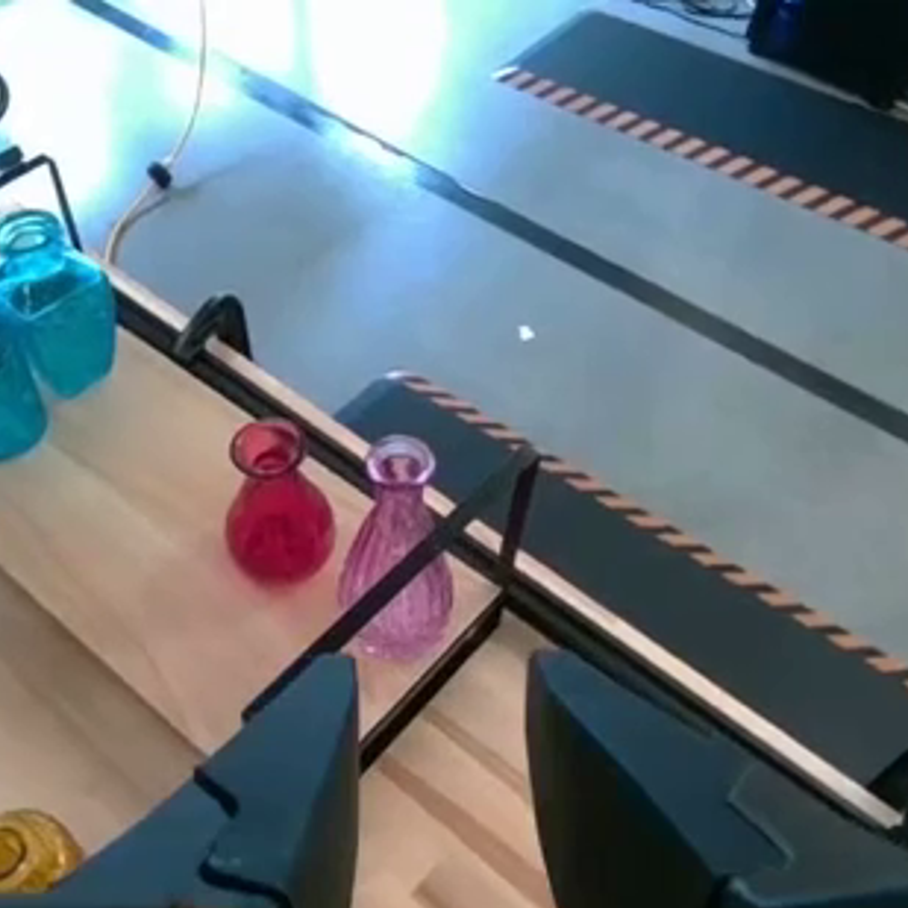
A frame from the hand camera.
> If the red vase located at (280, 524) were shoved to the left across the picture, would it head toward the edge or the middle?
the edge
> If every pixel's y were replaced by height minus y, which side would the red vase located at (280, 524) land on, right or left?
left
